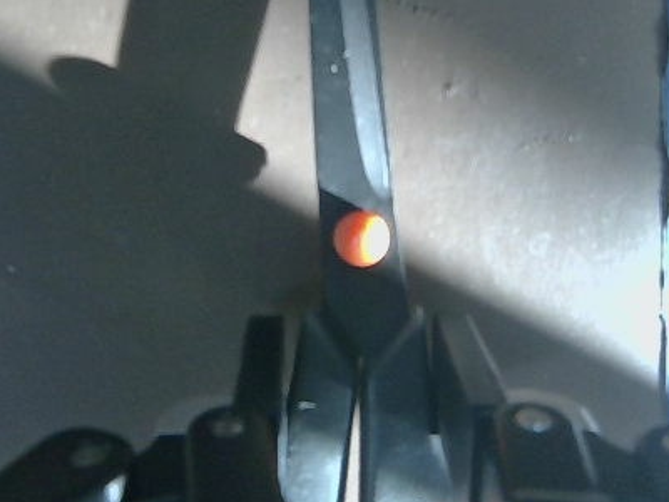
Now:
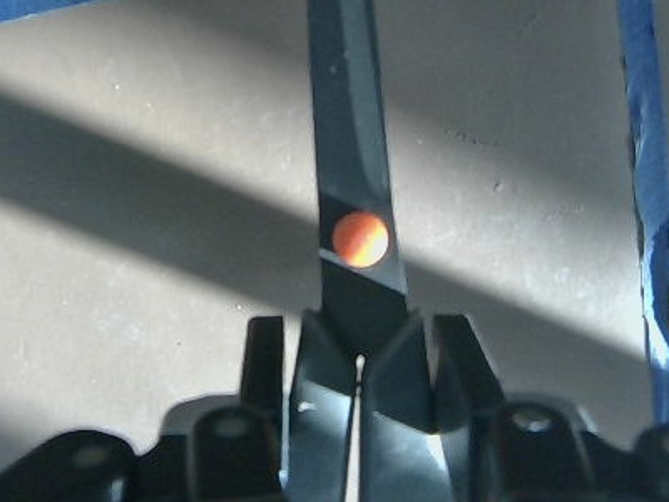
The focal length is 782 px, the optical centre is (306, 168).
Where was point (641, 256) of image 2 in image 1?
[664, 221]
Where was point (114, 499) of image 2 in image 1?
on the gripper
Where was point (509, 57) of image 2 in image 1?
out of view
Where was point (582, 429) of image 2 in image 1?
on the gripper
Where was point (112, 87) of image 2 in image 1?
out of view
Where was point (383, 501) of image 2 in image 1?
moved
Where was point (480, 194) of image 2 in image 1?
[420, 100]
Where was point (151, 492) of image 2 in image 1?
on the gripper
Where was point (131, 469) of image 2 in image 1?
on the gripper
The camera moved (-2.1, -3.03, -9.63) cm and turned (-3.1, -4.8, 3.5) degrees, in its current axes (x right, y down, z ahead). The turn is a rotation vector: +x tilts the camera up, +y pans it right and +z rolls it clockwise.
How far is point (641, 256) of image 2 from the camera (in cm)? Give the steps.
In image 1: (664, 221)
Lens distortion: small
Without the rotation = (664, 221) rotated by (3.1, 4.8, -3.5) degrees = (747, 155)
Shift in x = 747 - 641 = 106 px
Pixels from centre = 747 - 306 = 441 px
Depth = (focal length * move right - pixels from centre * move ahead) / shift = (782 * (-2.1) - 441 * (-9.63)) / 106 = (-1642.2 - (-4246.83)) / 106 = 2604.63 / 106 = 24.6 cm
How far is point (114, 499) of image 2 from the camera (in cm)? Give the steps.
In image 1: it moves with the camera, so can't triangulate
Estimated depth ≈ 10.2 cm
